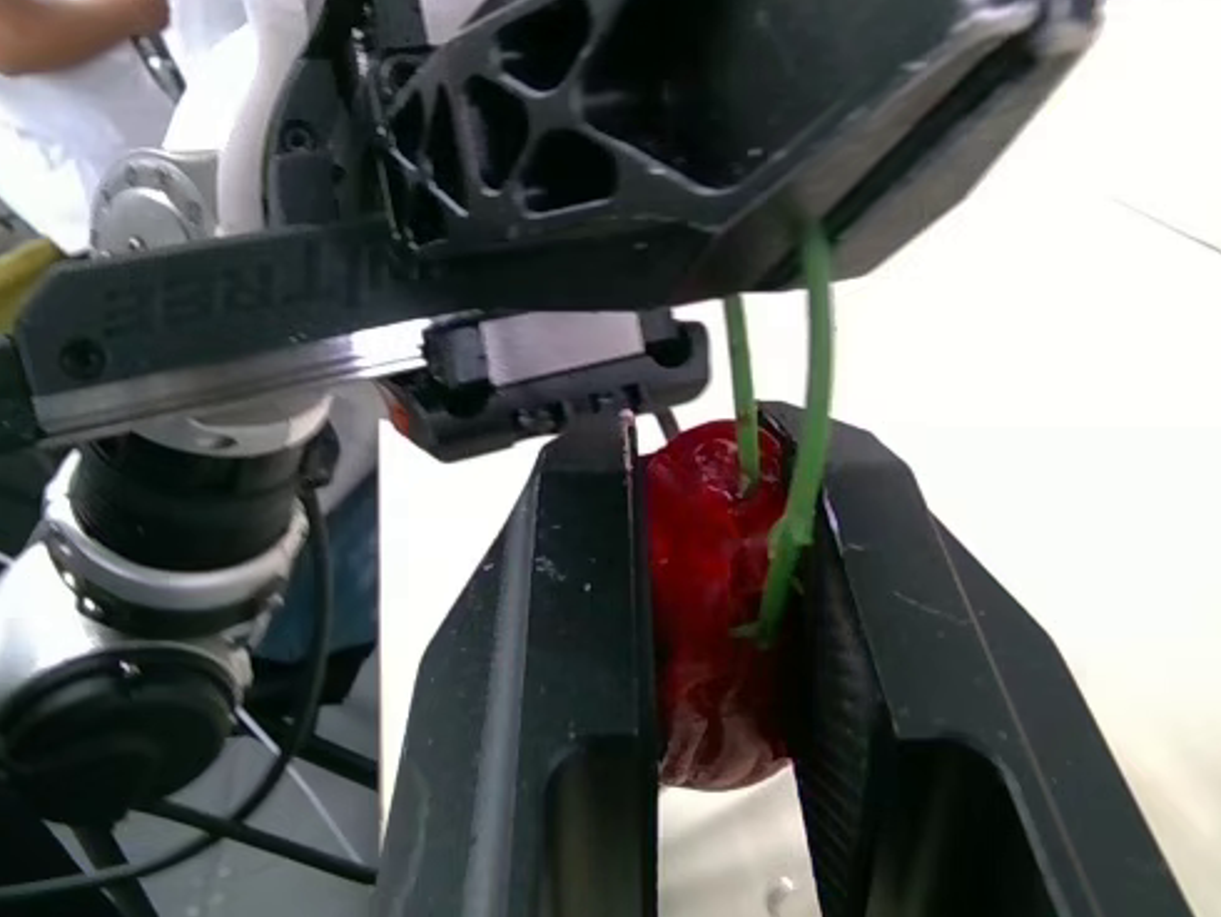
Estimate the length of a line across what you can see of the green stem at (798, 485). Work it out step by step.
Physical span ≈ 2.8 cm
Edges: (782, 626), (828, 245)
Span in pixels = √((828 − 782)² + (626 − 245)²) = 384 px
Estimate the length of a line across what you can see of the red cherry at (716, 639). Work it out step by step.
Physical span ≈ 2.9 cm
Edges: (716, 422), (716, 788)
Span in pixels = 788 − 422 = 366 px
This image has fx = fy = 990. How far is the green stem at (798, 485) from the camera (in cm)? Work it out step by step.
Depth = focal length × physical span ÷ span in pixels = 990 × 2.8 ÷ 384 = 7.2 cm
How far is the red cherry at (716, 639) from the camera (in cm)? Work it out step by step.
Depth = focal length × physical span ÷ span in pixels = 990 × 2.9 ÷ 366 = 7.8 cm
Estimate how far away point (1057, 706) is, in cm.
6.0
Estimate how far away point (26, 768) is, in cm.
25.8
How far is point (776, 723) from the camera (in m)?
0.07
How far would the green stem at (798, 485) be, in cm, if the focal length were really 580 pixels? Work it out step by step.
Depth = focal length × physical span ÷ span in pixels = 580 × 2.8 ÷ 384 = 4.2 cm
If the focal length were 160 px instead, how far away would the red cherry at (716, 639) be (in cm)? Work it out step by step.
Depth = focal length × physical span ÷ span in pixels = 160 × 2.9 ÷ 366 = 1.3 cm
